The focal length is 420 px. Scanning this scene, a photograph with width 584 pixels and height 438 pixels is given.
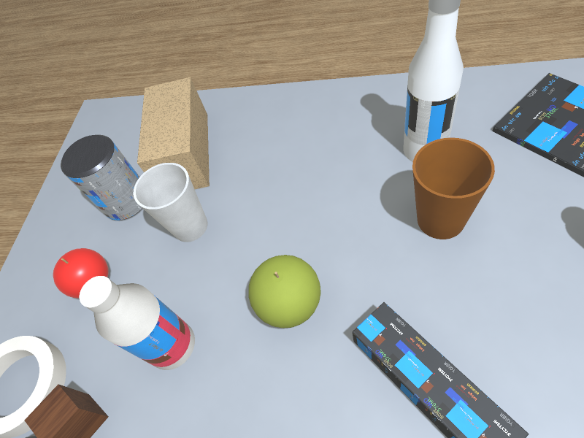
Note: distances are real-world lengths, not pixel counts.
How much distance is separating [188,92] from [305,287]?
363mm

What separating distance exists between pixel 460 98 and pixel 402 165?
15.4 centimetres

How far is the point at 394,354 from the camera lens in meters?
0.422

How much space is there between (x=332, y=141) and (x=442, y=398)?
384mm

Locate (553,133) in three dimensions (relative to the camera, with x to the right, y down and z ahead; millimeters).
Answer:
(349, -113, 563)

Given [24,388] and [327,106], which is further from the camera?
[327,106]

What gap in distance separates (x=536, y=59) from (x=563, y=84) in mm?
1597

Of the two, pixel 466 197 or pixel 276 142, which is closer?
pixel 466 197

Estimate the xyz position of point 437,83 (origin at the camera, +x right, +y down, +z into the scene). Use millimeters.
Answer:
(162, -150, 469)

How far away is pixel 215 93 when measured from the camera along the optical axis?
29.40 inches

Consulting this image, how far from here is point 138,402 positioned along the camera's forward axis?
47.8cm

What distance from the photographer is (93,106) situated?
0.787 meters

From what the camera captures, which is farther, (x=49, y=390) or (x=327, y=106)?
(x=327, y=106)

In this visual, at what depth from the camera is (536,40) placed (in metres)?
1.991

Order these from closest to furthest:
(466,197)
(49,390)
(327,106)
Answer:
1. (466,197)
2. (49,390)
3. (327,106)

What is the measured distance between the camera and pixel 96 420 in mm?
460

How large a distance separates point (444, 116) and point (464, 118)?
128mm

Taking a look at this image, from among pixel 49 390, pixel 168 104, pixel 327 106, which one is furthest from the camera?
pixel 327 106

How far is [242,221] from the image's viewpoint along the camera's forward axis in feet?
1.926

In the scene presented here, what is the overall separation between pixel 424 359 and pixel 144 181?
0.386 metres

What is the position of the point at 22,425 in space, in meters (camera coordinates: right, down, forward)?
(-0.298, 0.229, 0.468)

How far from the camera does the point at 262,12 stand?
252.2 centimetres

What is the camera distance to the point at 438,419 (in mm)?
386
